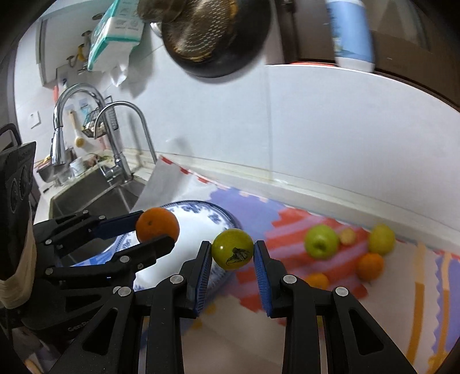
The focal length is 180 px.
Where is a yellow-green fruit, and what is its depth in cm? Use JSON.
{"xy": [232, 248], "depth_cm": 11.0}
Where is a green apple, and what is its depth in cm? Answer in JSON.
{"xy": [321, 240], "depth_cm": 20.2}
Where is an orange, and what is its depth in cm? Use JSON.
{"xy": [154, 222], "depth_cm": 14.9}
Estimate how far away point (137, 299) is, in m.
0.064
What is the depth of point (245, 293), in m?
0.198
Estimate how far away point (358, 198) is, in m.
0.234
